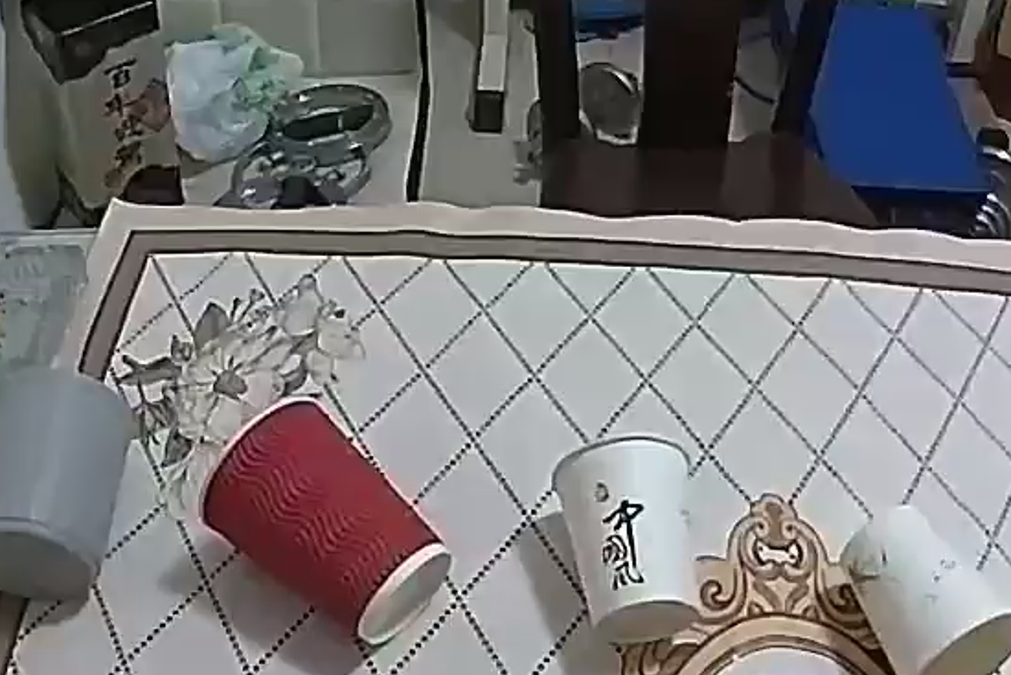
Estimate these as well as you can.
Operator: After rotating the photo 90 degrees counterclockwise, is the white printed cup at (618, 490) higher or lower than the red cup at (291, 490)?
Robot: higher
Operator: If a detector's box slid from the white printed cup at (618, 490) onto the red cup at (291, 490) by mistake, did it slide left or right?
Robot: left
